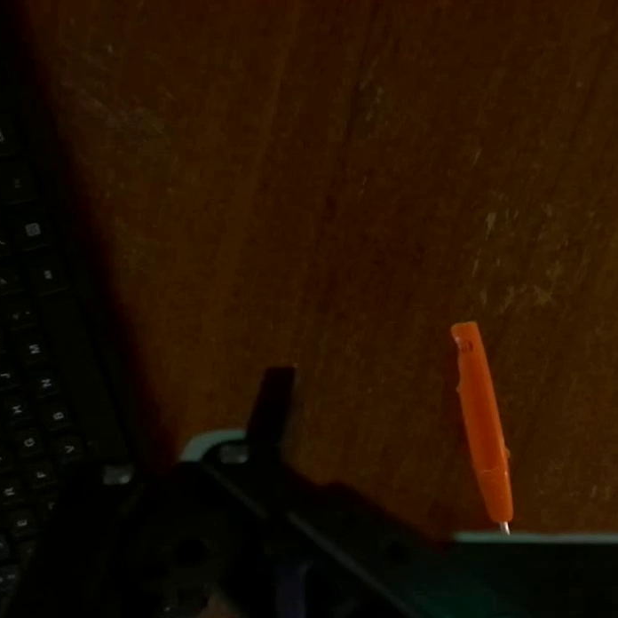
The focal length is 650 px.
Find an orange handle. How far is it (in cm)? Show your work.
Location: (478, 393)
Edge pixels: (462, 322), (503, 522)
Size in pixels = sqrt((503 - 462)^2 + (522 - 322)^2) = 204 px
Real size ≈ 10.4 cm
Depth = focal length * real size / size in pixels = 650 * 10.4 / 204 = 33.1 cm
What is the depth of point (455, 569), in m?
0.08
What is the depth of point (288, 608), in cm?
9.9
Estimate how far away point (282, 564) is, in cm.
9.6
